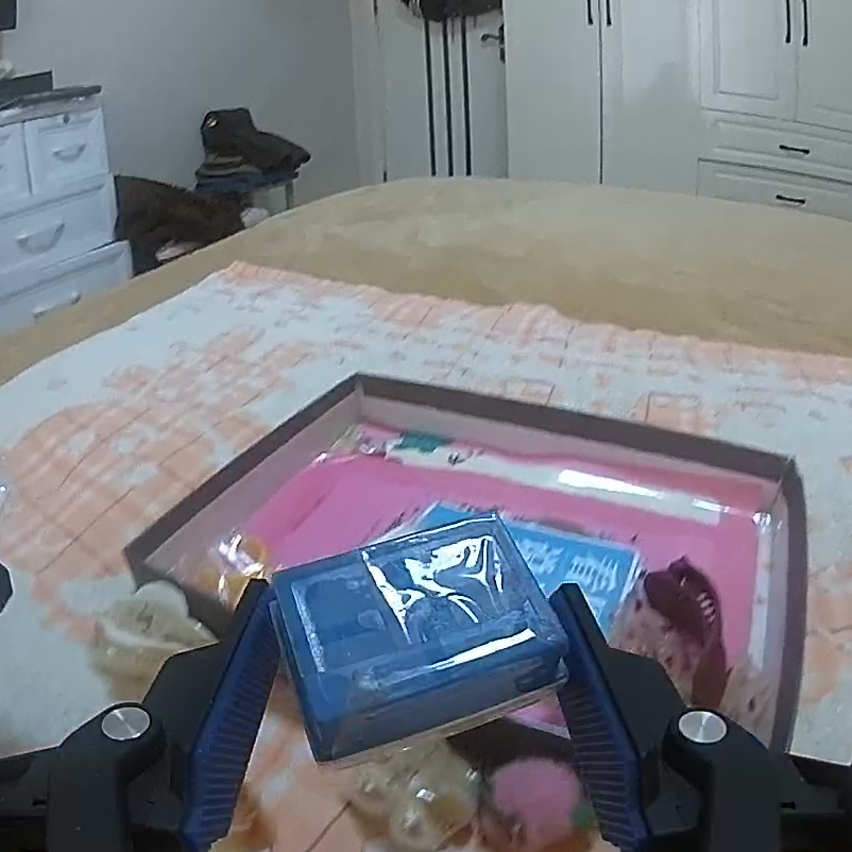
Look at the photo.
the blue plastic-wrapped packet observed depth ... 0.095 metres
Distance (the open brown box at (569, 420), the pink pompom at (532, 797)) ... 0.256 metres
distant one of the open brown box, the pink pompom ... The open brown box
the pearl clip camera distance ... 0.197 metres
